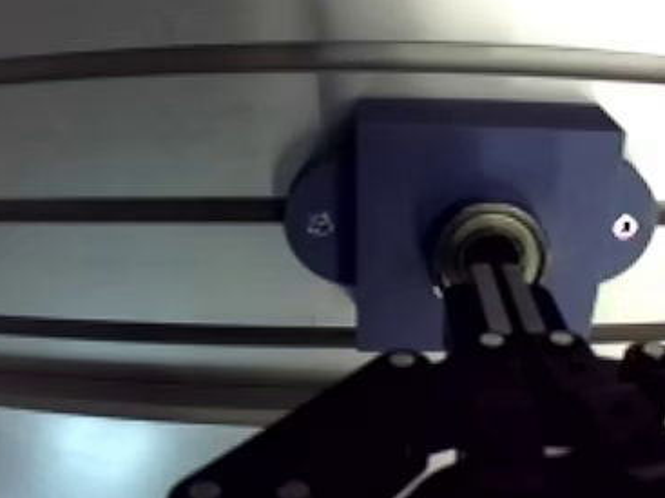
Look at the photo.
Q1. Pixel 584,314 — depth in centimetres? Return JSON.
A1. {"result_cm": 20.7}

Q2. Depth estimate for the dark blue housing at pixel 395,178, please. Measure in centimetres. Return JSON.
A2. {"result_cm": 18.9}

Q3. Not the pixel distance, the real one: how far is the metal bearing at pixel 462,223 from pixel 388,86 in centimetres? Return JSON.
A3. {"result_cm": 4.7}

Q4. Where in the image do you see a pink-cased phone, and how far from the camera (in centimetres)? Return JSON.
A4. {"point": null, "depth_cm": null}

